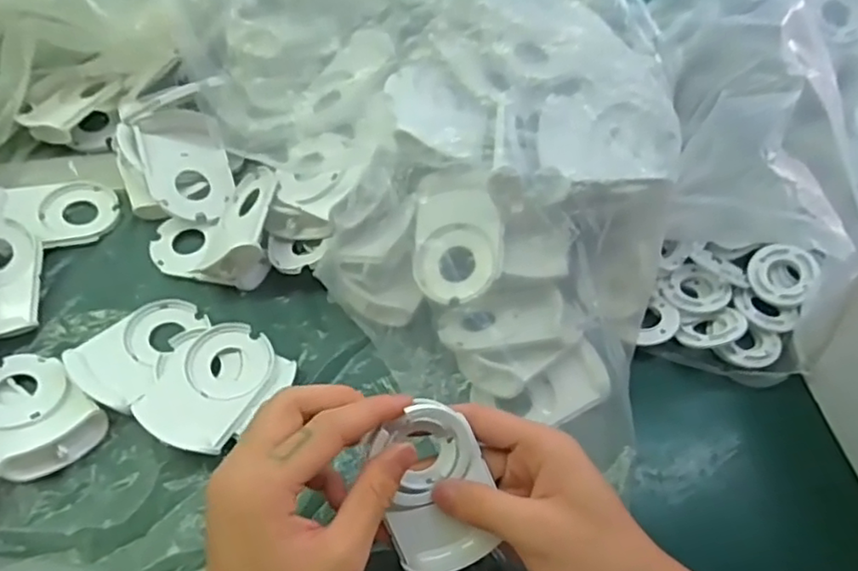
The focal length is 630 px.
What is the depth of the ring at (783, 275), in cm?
42.2
